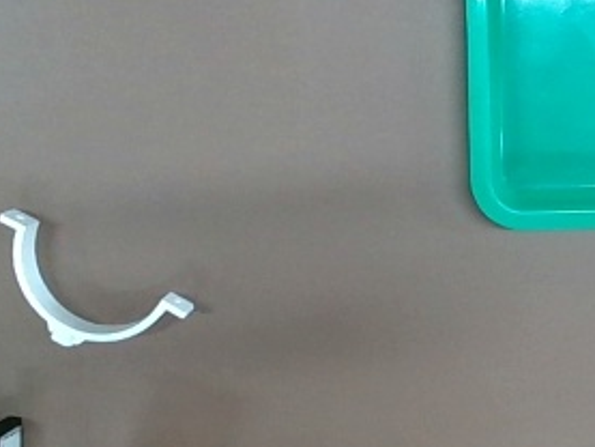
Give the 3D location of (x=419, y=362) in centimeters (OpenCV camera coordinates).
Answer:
(9.3, 10.5, 62.0)

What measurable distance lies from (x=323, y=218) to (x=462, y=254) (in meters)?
0.105

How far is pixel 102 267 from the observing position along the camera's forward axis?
65.1 centimetres

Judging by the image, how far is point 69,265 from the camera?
0.655 meters

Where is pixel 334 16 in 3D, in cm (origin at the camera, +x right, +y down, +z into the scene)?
(2.6, -14.3, 58.1)

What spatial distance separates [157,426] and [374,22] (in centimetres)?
35.2

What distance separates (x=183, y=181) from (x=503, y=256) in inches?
9.43

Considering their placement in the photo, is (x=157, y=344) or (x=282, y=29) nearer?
(x=282, y=29)

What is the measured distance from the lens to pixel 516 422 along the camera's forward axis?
2.021 feet

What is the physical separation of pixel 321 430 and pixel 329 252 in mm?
143

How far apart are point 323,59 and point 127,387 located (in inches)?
11.62

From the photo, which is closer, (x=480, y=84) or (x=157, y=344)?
(x=480, y=84)

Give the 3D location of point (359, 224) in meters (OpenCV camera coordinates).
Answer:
(0.046, 0.001, 0.608)

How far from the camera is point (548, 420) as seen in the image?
0.611 metres

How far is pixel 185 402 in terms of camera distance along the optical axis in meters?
0.661

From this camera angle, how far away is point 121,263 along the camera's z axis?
0.647 meters

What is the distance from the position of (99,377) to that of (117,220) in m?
0.126

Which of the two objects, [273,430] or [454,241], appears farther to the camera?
[273,430]

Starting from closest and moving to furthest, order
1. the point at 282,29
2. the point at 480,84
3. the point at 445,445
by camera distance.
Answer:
the point at 480,84 < the point at 282,29 < the point at 445,445

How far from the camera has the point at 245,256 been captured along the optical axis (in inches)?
24.73

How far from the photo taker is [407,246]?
23.78 inches

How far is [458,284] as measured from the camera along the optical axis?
1.978 ft

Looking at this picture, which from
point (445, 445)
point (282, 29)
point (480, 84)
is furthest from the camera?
point (445, 445)
